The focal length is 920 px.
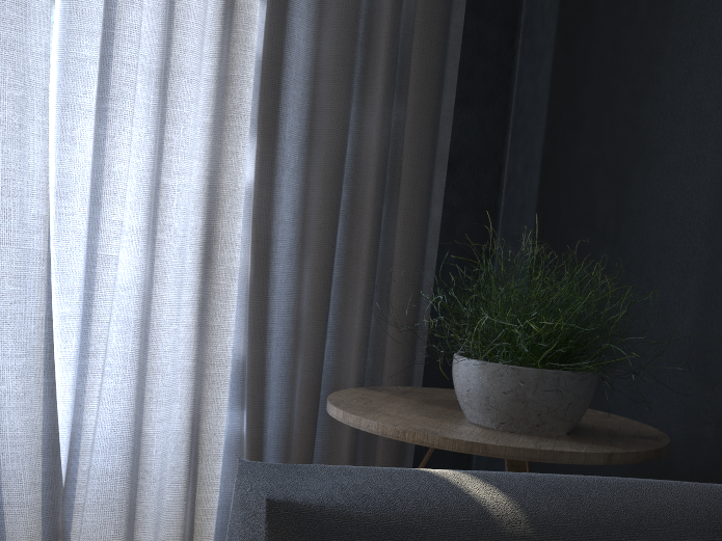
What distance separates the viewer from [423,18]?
221 cm

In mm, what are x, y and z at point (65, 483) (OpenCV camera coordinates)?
(-652, 470, 1996)

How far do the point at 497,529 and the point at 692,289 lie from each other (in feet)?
2.83

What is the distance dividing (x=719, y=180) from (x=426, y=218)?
0.74 meters

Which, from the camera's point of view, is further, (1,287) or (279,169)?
(279,169)

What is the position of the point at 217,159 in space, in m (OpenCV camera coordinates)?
(-0.32, -0.25, 2.09)

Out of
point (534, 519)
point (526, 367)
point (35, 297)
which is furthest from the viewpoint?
point (35, 297)

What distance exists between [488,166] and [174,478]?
3.81 feet

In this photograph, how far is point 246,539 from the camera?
1.03m

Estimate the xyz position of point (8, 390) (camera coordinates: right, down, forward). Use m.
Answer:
(-0.74, 0.25, 1.91)

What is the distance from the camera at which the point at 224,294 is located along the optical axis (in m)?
2.08

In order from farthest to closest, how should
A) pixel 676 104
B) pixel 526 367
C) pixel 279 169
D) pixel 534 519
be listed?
1. pixel 279 169
2. pixel 676 104
3. pixel 526 367
4. pixel 534 519

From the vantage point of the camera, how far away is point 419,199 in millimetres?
2223

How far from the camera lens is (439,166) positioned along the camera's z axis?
229 cm

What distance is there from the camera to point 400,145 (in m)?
2.26

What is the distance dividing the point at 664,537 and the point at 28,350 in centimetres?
137

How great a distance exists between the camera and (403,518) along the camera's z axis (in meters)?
1.03

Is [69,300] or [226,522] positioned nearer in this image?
[69,300]

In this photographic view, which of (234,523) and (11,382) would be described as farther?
(11,382)

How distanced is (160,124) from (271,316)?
49 centimetres

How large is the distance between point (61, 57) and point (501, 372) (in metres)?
1.20

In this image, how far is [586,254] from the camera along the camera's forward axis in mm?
2097

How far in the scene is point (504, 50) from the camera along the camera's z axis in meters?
2.51
